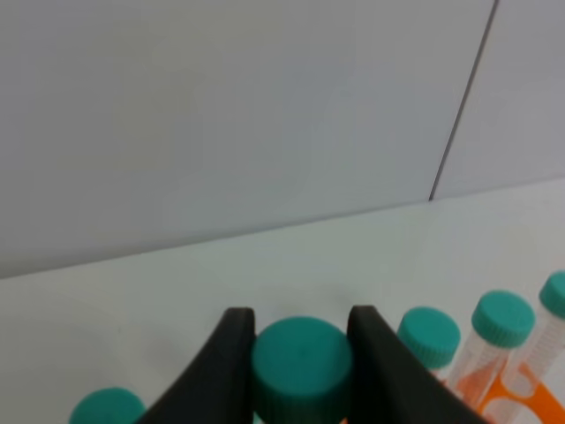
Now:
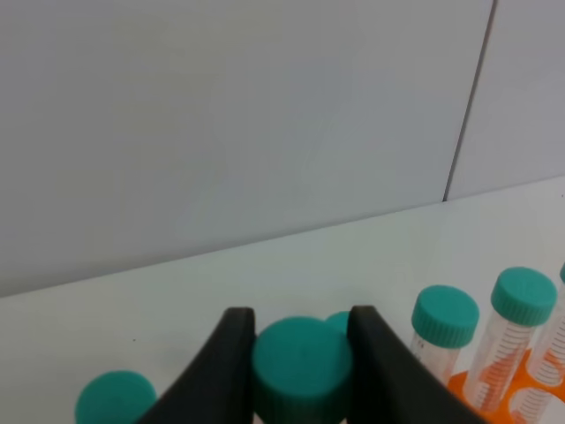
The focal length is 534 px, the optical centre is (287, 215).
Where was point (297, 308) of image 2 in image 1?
[285, 304]
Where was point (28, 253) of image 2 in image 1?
[21, 241]
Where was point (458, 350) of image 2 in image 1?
[438, 370]
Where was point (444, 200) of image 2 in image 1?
[431, 198]
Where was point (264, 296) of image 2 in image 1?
[253, 290]
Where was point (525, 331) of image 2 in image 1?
[502, 352]
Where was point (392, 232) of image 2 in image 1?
[380, 229]
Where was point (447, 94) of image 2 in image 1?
[441, 95]
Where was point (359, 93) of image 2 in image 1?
[355, 93]
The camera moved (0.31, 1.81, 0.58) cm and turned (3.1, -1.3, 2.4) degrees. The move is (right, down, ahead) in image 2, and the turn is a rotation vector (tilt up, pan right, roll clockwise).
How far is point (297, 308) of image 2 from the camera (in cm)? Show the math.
Same point in image 1: (285, 304)
Lens distortion: small
Without the rotation = (285, 304) rotated by (-3.1, 1.3, -2.4) degrees = (302, 334)
Disparity in y = 334 - 308 = 26 px
Pixels from centre = 334 - 215 = 119 px
Depth = (focal length · move down - pixels from centre · move ahead) / disparity = (534 · 1.81 - 119 · 0.58) / 26 = (966.54 - 69.02) / 26 = 897.52 / 26 = 34.5 cm
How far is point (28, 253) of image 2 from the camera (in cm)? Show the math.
Same point in image 1: (21, 241)
Lens distortion: small
Without the rotation = (21, 241) rotated by (-3.1, 1.3, -2.4) degrees = (37, 280)
Disparity in y = 280 - 253 = 27 px
Pixels from centre = 280 - 215 = 65 px
Depth = (focal length · move down - pixels from centre · move ahead) / disparity = (534 · 1.81 - 65 · 0.58) / 27 = (966.54 - 37.7) / 27 = 928.84 / 27 = 34.4 cm
